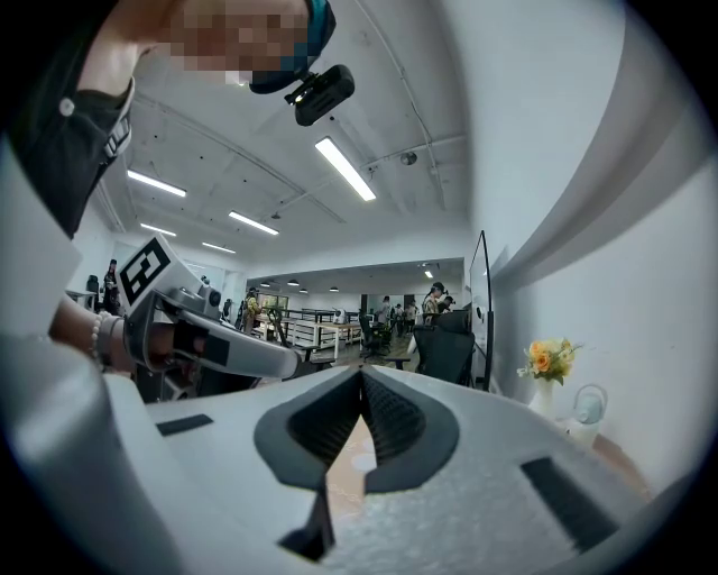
In this picture, how far from the camera is pixel (x=227, y=226)?
Answer: 15.1 ft
Please estimate how far pixel (x=303, y=327) lies from pixel (x=403, y=219).
Answer: 11.7 ft
I want to know how far pixel (x=503, y=256) is from the camera.
Answer: 3.3 ft
camera to pixel (x=403, y=219) distance pls
Answer: 10.5 ft
What distance is pixel (x=348, y=237) from the camera at?
Answer: 12.5 ft
